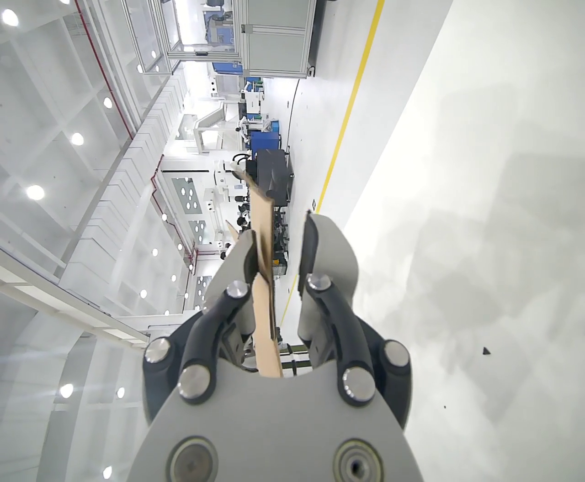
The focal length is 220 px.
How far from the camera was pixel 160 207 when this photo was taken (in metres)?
7.13

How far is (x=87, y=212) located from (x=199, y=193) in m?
3.50

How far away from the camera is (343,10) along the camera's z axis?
1.73 meters

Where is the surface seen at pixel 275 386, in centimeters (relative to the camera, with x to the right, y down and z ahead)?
(-0.3, 4.2, 5.7)

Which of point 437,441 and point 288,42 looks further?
point 288,42

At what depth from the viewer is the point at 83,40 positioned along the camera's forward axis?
4.03 metres

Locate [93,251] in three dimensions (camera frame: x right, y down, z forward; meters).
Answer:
(-3.710, 0.359, 3.975)

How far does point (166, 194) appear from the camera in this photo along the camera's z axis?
7.34m

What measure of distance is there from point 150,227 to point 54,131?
3.12 metres

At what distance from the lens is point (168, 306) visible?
640.4cm

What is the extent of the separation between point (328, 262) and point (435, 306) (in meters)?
0.24

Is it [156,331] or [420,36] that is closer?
[420,36]

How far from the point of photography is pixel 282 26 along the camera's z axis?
208.5 centimetres

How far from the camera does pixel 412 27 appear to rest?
1.01m

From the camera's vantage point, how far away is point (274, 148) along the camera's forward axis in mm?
3961

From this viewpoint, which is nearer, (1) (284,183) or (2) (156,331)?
(1) (284,183)

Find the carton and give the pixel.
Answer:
[263,238]

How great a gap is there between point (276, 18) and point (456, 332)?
291.0 centimetres
